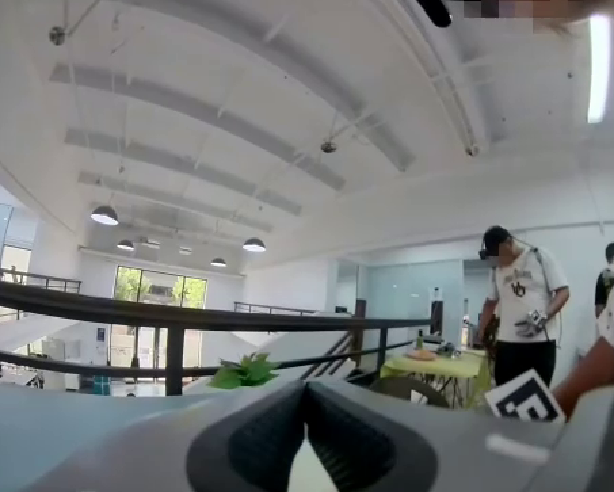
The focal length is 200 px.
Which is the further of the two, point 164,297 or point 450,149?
point 164,297

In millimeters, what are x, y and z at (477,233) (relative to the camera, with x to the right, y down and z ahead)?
(2366, -248, 2421)

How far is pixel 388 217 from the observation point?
3638 mm

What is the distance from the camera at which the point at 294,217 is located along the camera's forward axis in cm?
557.5

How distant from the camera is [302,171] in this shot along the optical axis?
12.765ft

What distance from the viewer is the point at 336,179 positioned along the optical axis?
431.5 centimetres

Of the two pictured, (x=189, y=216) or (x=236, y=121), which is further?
(x=189, y=216)

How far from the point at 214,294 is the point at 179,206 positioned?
8.722ft

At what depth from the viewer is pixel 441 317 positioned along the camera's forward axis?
2535 millimetres

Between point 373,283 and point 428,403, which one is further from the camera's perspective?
point 373,283

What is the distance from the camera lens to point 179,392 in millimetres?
520

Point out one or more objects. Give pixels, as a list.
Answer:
- person (525, 302)

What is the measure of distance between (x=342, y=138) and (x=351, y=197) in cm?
149.3

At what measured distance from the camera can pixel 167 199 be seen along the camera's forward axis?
4.433 meters

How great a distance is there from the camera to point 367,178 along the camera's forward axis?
13.427 ft

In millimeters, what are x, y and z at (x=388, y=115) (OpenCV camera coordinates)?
(1109, -1824, 2577)

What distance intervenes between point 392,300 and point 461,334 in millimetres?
1810

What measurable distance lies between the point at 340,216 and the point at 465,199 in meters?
2.465
